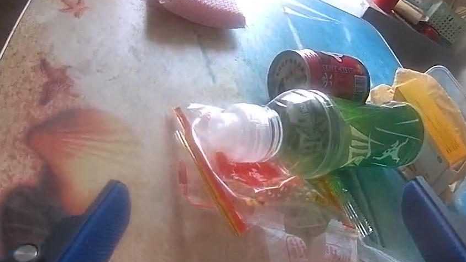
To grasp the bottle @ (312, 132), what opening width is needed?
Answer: 6.5 cm
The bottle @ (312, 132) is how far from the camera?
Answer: 24.2 cm
